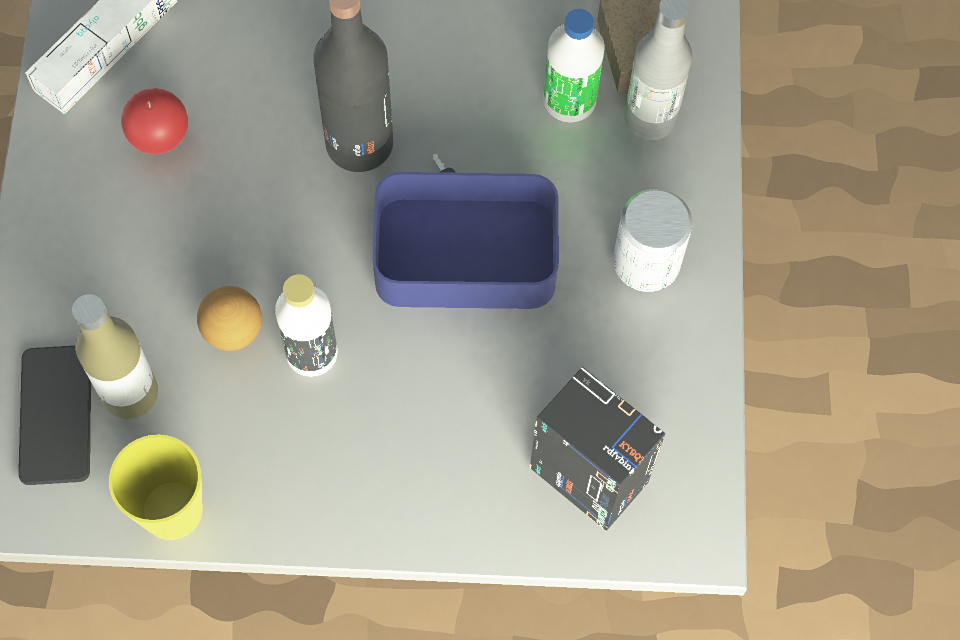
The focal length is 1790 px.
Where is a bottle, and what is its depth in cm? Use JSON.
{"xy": [353, 90], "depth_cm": 181.5}
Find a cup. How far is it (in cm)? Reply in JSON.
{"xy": [158, 485], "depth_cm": 184.2}
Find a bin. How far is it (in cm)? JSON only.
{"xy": [466, 240], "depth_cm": 195.3}
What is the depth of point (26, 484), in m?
1.84
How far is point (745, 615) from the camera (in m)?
2.46
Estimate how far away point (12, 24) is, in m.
2.79
